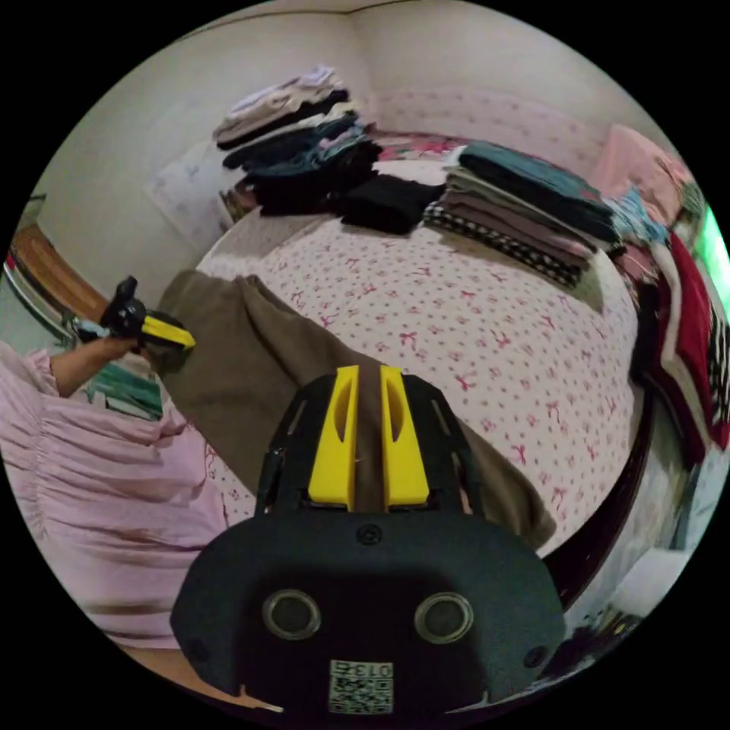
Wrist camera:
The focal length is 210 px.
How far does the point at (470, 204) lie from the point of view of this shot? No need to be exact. 342 millimeters.
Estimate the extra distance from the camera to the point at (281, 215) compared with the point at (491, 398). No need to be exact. 333 millimeters.
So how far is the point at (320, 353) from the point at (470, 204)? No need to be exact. 441 millimeters.
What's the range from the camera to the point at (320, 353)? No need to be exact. 319 millimeters.
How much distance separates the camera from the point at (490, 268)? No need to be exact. 362 millimeters.
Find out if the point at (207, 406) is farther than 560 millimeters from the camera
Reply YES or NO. NO.
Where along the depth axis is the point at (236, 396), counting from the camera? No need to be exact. 321 millimeters.
